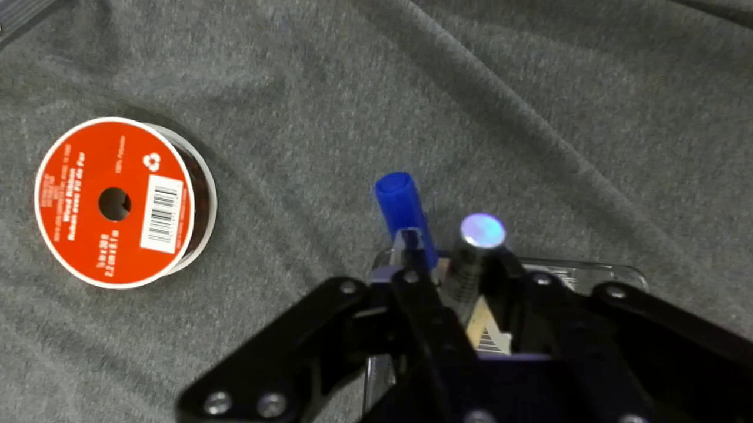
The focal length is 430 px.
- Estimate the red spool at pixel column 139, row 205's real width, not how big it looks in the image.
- Approximately 4.2 inches.
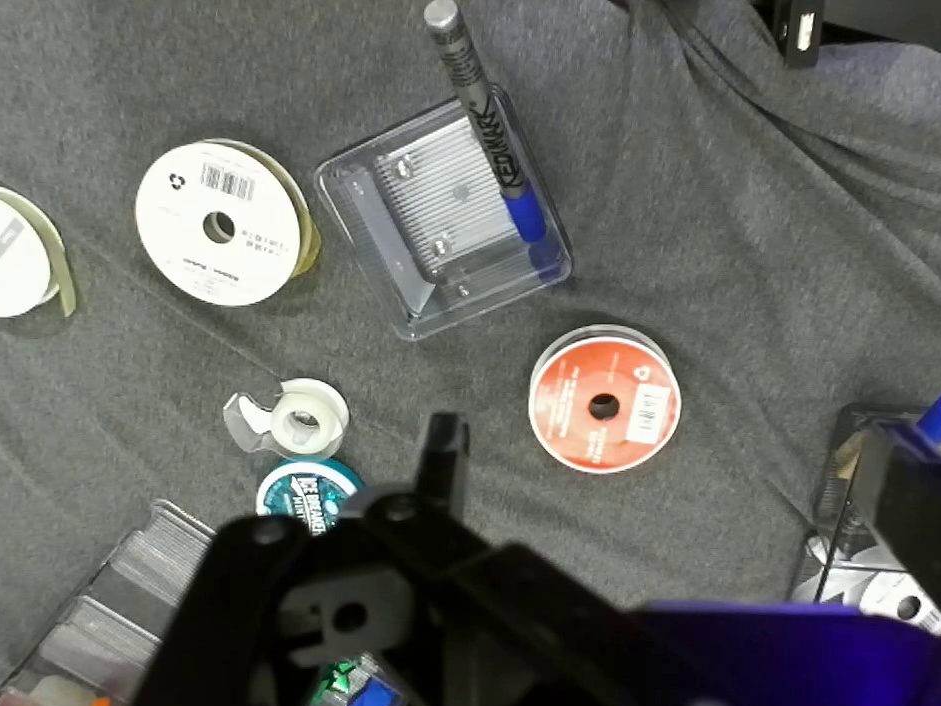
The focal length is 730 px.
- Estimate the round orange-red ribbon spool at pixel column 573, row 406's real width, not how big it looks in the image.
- Approximately 4.1 inches.
